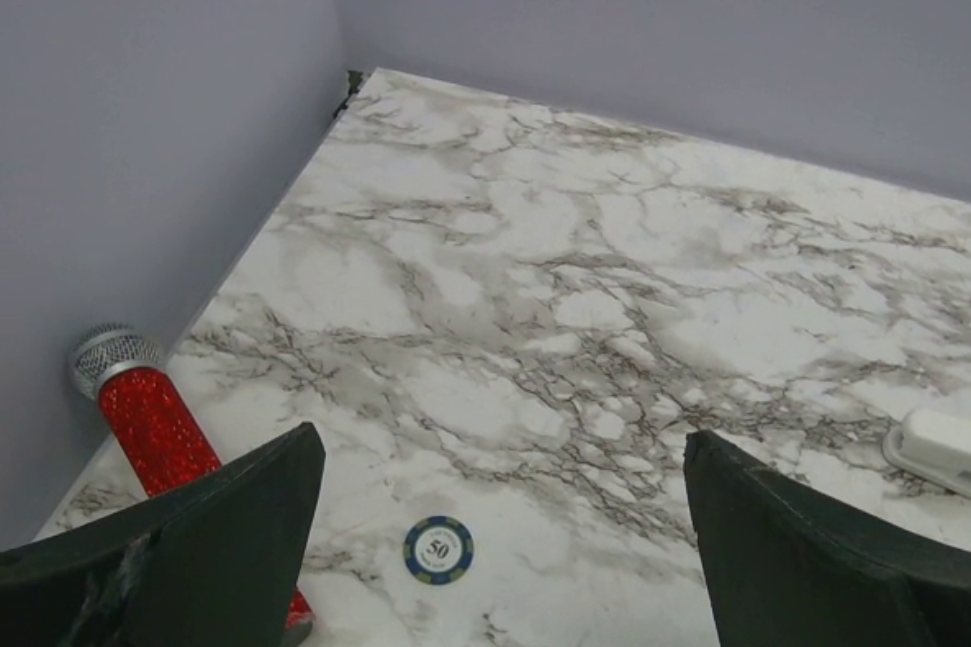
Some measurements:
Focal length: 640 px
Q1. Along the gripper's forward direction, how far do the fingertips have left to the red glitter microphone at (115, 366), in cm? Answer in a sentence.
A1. The remaining forward travel before the fingers are even with the red glitter microphone at (115, 366) is 15.7 centimetres.

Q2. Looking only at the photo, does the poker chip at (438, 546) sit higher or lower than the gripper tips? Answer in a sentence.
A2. The poker chip at (438, 546) is lower in the photo.

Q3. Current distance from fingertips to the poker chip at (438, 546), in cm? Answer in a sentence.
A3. The gap from the gripper tips to the poker chip at (438, 546) is around 23.9 centimetres.

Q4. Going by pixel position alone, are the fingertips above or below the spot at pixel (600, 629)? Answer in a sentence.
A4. The fingertips appear above the spot at pixel (600, 629) in the photo.

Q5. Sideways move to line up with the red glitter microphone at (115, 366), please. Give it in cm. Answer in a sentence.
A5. The lateral offset of the red glitter microphone at (115, 366) from the gripper fingertips is 23.4 centimetres left.

